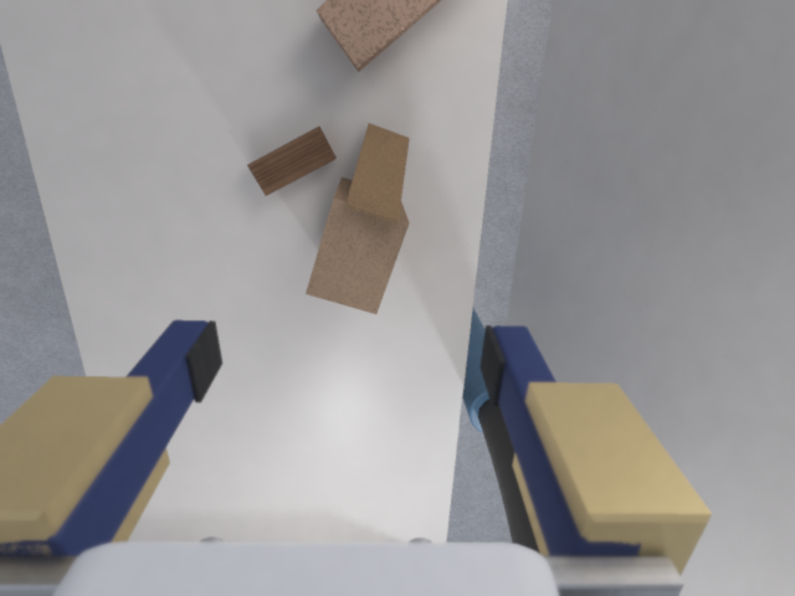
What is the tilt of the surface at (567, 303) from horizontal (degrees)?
90°
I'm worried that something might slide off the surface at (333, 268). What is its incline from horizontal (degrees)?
0°
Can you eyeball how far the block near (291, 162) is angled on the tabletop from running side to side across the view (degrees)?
26°
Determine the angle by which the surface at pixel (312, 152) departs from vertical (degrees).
90°
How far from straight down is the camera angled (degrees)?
23°
